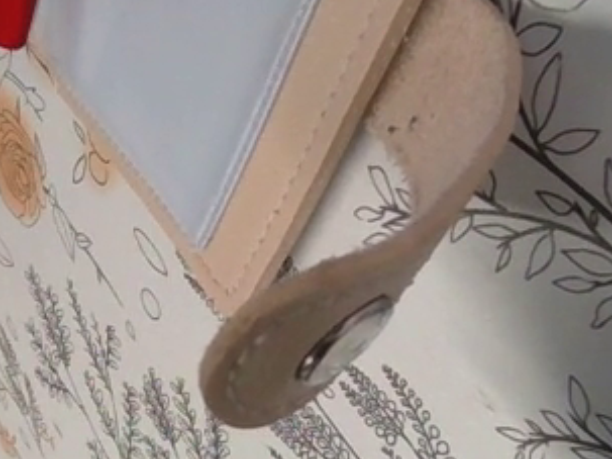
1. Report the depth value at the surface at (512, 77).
Approx. 0.090m.
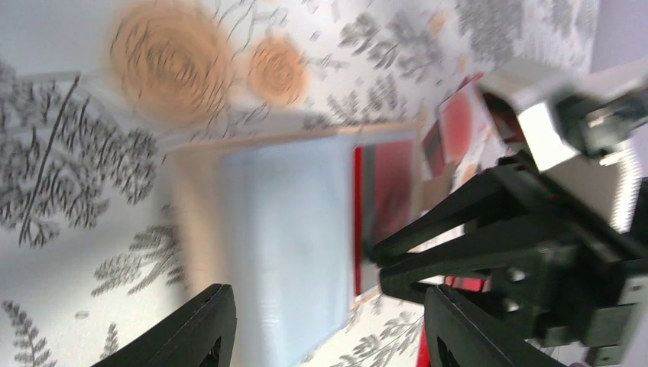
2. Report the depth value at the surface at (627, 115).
Approx. 0.115m.
